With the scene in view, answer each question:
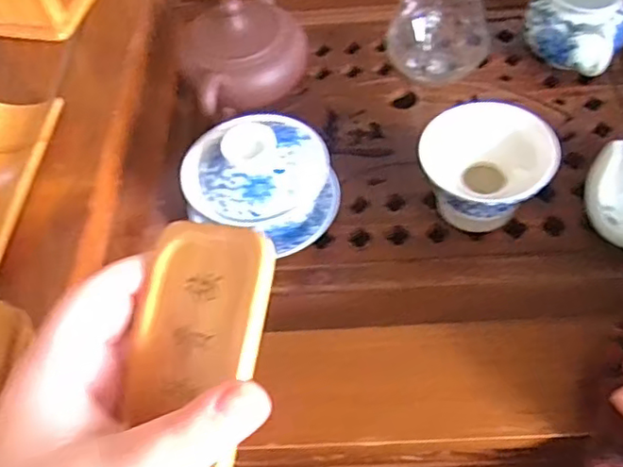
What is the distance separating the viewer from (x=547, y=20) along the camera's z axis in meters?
0.475

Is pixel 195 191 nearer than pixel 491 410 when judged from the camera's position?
No

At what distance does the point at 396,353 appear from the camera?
31.9 centimetres

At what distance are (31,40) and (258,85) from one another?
204mm

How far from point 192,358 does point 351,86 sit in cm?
35.7

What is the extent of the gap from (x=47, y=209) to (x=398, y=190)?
0.801 ft

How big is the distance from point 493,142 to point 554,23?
140mm

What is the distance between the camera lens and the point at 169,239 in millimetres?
243

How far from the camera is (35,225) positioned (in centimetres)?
41.8

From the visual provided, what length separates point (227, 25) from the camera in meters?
0.489

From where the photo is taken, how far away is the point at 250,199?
38.7cm

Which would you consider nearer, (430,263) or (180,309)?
(180,309)

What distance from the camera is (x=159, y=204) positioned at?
46.2 centimetres

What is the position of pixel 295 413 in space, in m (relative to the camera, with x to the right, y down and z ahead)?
(-0.008, 0.096, 0.319)

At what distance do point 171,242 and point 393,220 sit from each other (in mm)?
223

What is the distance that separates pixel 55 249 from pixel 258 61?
0.205m

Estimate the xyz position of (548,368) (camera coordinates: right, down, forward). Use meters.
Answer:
(0.128, 0.073, 0.314)

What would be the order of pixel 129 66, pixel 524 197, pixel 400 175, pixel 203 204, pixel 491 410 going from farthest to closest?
pixel 129 66 > pixel 400 175 > pixel 203 204 > pixel 524 197 > pixel 491 410

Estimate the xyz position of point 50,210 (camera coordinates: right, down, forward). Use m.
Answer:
(-0.175, -0.014, 0.423)

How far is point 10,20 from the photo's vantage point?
20.71 inches

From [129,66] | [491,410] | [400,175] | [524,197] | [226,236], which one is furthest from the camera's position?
[129,66]

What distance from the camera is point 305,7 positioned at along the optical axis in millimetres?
576

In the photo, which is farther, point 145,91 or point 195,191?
point 145,91
